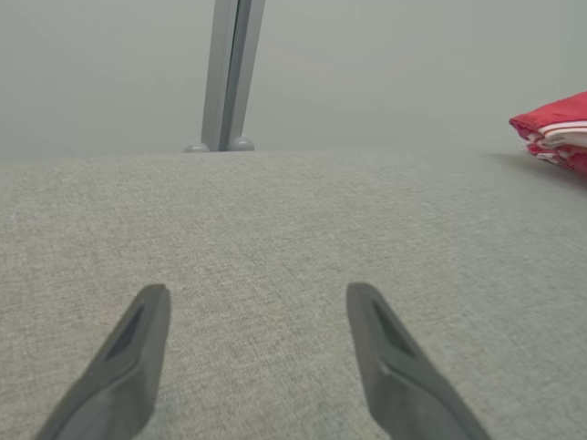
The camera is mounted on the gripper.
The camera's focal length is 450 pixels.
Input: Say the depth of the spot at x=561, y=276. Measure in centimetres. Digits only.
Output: 22.0
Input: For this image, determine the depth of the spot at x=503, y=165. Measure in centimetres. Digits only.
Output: 37.6
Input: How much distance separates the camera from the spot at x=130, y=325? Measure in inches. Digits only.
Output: 3.4
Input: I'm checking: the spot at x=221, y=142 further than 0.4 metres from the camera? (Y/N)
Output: Y
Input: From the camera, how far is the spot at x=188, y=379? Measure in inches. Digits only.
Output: 4.9
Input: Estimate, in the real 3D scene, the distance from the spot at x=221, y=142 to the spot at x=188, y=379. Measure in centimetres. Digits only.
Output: 53.1
